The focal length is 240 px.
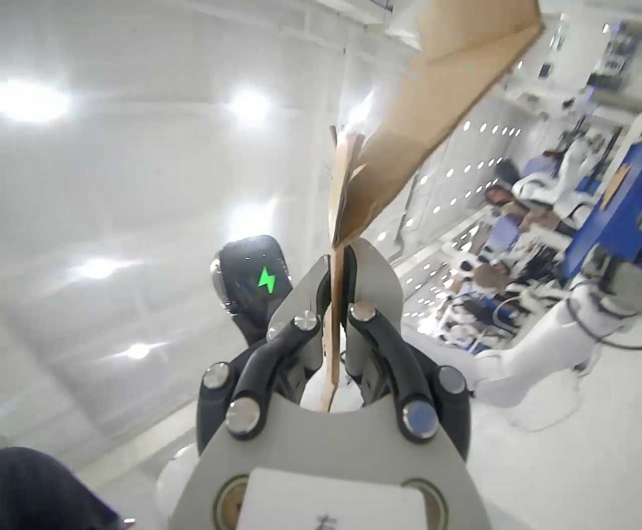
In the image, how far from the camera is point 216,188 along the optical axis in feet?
11.098

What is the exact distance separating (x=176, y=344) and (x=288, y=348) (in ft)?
15.449

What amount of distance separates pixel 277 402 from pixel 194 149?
3.746 m

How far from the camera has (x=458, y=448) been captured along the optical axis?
55mm

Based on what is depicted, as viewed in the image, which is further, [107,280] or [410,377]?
[107,280]

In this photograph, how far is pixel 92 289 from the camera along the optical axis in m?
2.922

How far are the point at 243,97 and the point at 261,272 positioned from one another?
3.512 metres

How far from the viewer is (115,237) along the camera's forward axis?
289.8cm

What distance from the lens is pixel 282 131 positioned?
3.599 meters

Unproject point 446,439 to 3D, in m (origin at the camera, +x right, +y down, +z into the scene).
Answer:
(0.026, 0.041, 0.052)

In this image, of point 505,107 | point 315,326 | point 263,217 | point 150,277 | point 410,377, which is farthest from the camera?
point 505,107

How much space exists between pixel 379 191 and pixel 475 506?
0.098m

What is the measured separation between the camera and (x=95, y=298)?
2.971 meters

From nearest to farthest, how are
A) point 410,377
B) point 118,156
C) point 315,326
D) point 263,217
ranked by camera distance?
point 410,377 < point 315,326 < point 118,156 < point 263,217

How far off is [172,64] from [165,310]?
10.680 feet

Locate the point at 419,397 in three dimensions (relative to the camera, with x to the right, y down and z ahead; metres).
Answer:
(0.022, 0.036, 0.060)

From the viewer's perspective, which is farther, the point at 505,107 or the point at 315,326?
the point at 505,107

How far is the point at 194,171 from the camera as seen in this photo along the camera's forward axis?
10.309 feet

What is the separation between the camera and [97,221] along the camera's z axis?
273.9 centimetres

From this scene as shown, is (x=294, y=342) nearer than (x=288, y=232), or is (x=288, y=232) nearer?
(x=294, y=342)

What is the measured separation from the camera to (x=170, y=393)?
3.981 meters

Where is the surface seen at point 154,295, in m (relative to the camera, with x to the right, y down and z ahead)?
(-2.590, 0.591, 3.384)

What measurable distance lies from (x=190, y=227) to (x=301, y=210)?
6.056 feet
